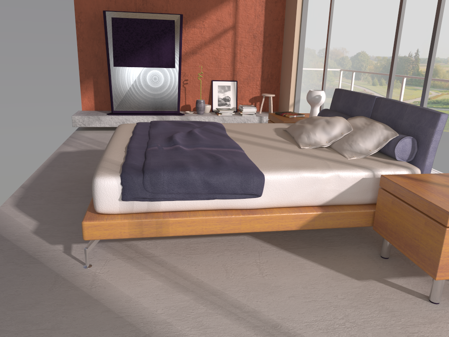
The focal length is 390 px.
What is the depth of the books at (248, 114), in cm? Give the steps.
Edges: (240, 114), (256, 115)
Actual size ≈ 27.6 cm
Size in the image = sqrt((256 - 240)^2 + (115 - 114)^2) = 16 px
Depth = focal length * actual size / size in the image = 390 * 27.6 / 16 = 672.8 cm
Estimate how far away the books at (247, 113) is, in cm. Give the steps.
Edges: (240, 113), (256, 113)
Actual size ≈ 27.3 cm
Size in the image = 256 - 240 = 16 px
Depth = focal length * actual size / size in the image = 390 * 27.3 / 16 = 665.4 cm
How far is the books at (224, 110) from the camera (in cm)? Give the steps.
Edges: (216, 109), (232, 109)
Actual size ≈ 28.1 cm
Size in the image = 232 - 216 = 16 px
Depth = focal length * actual size / size in the image = 390 * 28.1 / 16 = 684.9 cm
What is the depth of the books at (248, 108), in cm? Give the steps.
Edges: (238, 108), (256, 109)
Actual size ≈ 32.0 cm
Size in the image = sqrt((256 - 238)^2 + (109 - 108)^2) = 18 px
Depth = focal length * actual size / size in the image = 390 * 32.0 / 18 = 693.3 cm
